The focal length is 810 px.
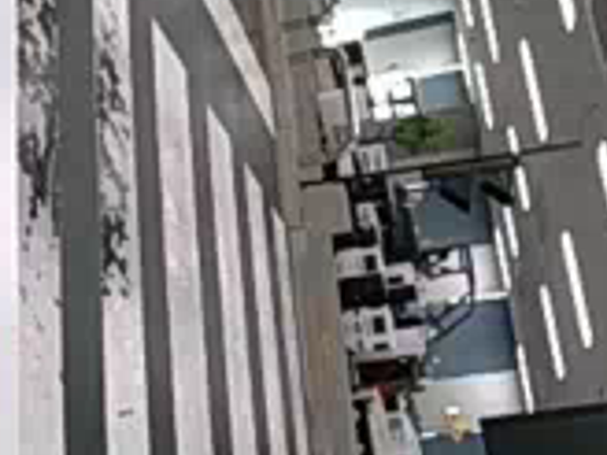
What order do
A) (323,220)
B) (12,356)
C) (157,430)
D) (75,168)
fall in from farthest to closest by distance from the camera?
(323,220) > (157,430) > (75,168) > (12,356)

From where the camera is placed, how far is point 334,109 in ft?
25.24

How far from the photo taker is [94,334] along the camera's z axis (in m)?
2.67

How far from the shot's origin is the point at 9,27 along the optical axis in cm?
75.3

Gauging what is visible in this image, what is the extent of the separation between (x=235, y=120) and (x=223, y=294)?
5.068 ft

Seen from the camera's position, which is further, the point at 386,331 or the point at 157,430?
the point at 386,331

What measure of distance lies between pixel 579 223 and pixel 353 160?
2.04 meters

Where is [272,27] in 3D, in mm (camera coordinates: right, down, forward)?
(-314, -1813, 7426)

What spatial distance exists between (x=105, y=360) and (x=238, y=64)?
392.2cm

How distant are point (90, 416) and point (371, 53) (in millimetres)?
5712

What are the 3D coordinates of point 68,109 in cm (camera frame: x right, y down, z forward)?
(-83.0, -41.8, 276.2)

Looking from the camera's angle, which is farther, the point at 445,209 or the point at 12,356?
the point at 445,209

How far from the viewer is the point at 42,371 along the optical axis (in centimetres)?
225.5

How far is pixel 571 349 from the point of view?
780.0cm

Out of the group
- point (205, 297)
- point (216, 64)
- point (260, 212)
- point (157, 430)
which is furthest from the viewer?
point (260, 212)

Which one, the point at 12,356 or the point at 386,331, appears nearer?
the point at 12,356

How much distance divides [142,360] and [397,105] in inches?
198.87

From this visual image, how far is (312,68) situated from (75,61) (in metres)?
4.93

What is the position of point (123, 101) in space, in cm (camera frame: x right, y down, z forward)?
(-77.2, -53.7, 338.6)

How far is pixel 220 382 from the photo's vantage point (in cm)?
414.9

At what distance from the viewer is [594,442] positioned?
5.296ft

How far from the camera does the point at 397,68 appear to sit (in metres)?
7.61

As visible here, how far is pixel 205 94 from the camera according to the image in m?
4.88
